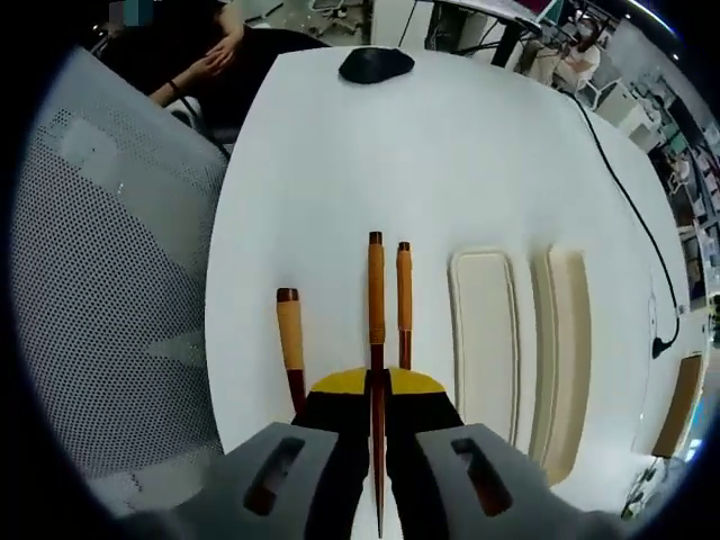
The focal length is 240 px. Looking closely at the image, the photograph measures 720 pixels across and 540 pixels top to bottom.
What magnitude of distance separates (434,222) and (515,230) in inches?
3.05

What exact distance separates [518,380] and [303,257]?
0.630 feet

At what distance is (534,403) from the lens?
0.139m

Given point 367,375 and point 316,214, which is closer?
point 367,375

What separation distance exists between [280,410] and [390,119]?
269 millimetres

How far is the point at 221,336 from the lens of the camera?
14.5 cm

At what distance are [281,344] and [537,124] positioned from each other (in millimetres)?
392

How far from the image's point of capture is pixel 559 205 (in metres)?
0.193

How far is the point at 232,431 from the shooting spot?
12.5cm

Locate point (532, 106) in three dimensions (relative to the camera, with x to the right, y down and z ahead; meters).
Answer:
(0.248, -0.243, 0.244)

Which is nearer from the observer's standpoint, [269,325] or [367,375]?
[367,375]

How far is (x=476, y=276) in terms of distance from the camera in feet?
0.546

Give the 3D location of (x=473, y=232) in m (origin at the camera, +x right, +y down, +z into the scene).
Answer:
(0.080, -0.024, 0.177)

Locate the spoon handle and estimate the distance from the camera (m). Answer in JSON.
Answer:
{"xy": [290, 338], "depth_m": 0.143}

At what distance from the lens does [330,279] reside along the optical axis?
162 mm

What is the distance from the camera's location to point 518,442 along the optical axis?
0.425 ft

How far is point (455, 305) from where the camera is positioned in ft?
0.524

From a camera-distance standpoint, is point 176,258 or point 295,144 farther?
point 295,144
